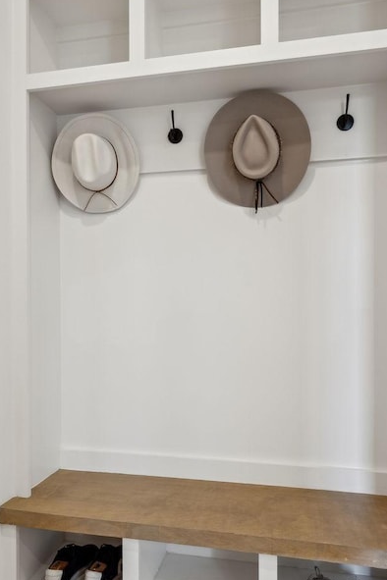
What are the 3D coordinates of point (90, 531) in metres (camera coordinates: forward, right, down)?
(1.41, -0.32, 0.75)

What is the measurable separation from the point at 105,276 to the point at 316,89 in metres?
1.07

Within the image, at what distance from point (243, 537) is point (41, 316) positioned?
3.47 ft

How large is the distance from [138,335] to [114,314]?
133 millimetres

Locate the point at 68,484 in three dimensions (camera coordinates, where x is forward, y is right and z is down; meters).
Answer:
(1.71, -0.47, 0.73)

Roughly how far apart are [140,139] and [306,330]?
0.99 m

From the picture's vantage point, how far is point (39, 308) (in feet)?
5.82

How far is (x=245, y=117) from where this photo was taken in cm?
178

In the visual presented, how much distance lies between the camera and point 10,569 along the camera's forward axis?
4.91 feet

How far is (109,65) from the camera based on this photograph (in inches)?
63.6

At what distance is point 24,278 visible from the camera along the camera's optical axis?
1.63 meters

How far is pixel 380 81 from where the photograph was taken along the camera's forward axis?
1733 mm

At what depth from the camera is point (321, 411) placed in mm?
1748

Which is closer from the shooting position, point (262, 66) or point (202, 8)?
point (262, 66)

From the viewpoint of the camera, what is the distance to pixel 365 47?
1485mm

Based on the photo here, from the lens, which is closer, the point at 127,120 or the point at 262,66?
the point at 262,66

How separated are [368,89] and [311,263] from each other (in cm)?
65

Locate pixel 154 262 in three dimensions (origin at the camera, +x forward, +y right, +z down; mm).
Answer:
(1900, -157, -107)

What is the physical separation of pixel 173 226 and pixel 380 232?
30.5 inches

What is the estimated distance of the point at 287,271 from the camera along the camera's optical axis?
71.0 inches
